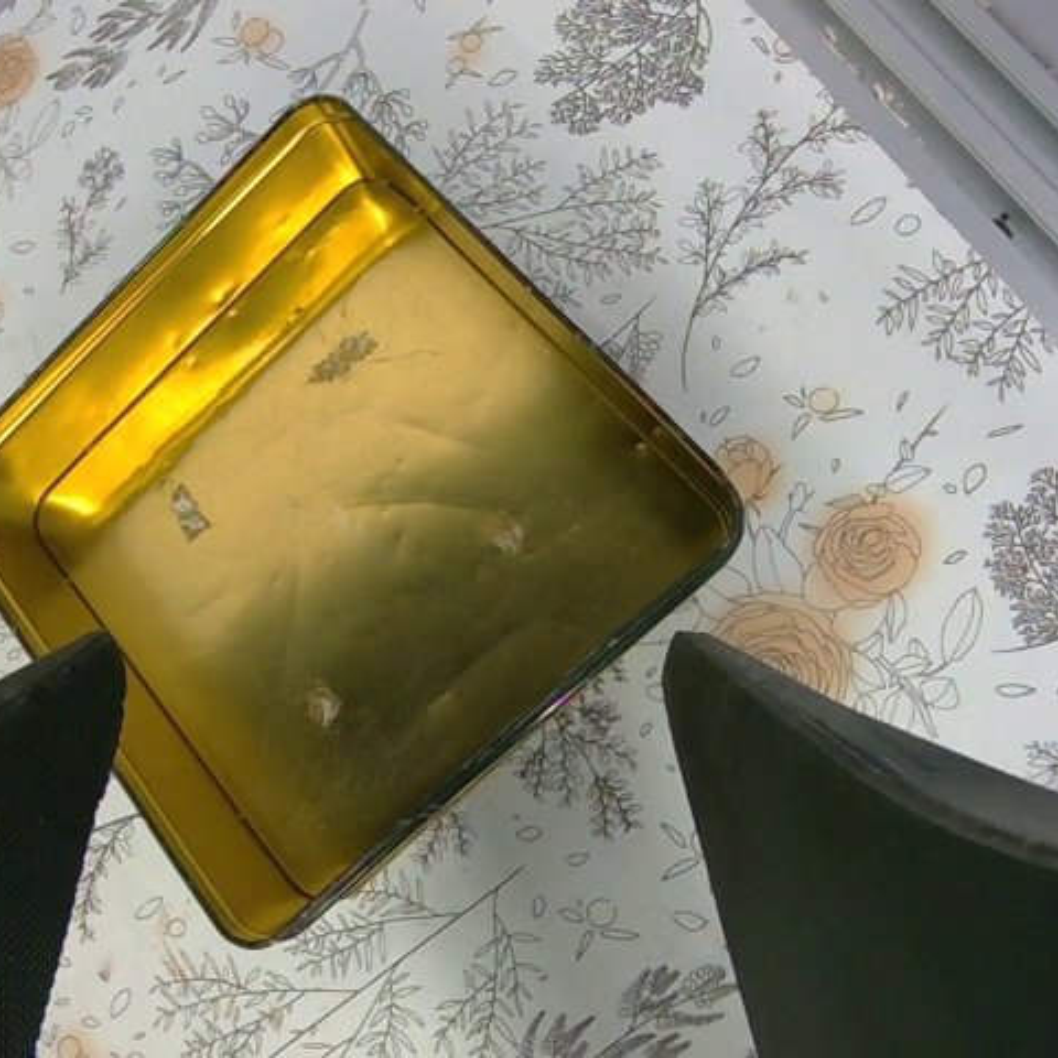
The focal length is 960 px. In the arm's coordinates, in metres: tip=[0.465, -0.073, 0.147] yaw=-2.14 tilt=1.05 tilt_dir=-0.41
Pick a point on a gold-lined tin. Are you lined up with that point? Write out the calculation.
Gold-lined tin: at (331, 479)
Spot straight below the gripper: (529, 669)
Offset right in the picture ~ -0.060 m
Offset up in the picture ~ 0.060 m
Picture right, in the arm's axes = (cos(yaw), sin(yaw)) = (cos(-2.14), sin(-2.14)) = (-0.539, -0.842)
Picture up, in the arm's axes = (-sin(yaw), cos(yaw)) = (0.842, -0.539)
Move = offset right * picture right + offset up * picture up = -0.060 * (-0.539, -0.842) + 0.060 * (0.842, -0.539) = (0.083, 0.018) m
Target = tip + move = (0.465, -0.073) + (0.083, 0.018) = (0.548, -0.055) m
Distance to move = sqrt(0.083**2 + 0.018**2) = 0.085 m
Lined up (within 0.02 m)? 0.085 >= 0.02, so no
